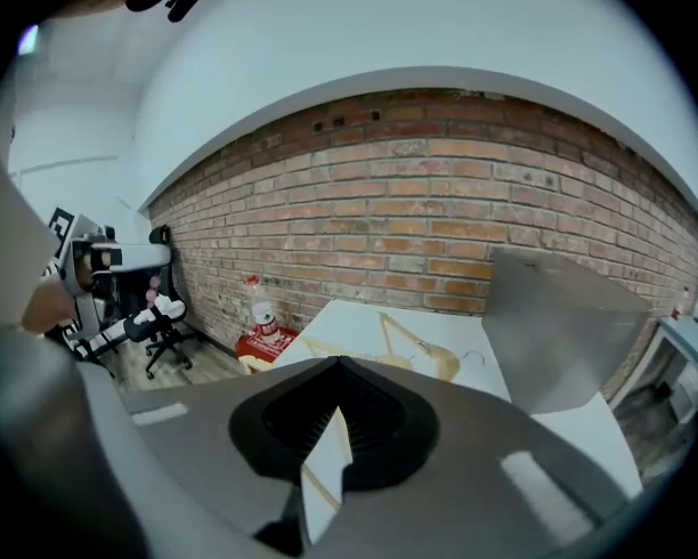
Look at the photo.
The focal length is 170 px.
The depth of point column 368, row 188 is 0.482 m.
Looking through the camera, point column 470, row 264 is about 0.458 m away.
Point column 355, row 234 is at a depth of 0.548 m.
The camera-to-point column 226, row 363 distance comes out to 1.166 m.
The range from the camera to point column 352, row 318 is 0.538 m.
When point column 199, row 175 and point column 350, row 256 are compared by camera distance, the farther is point column 199, row 175.
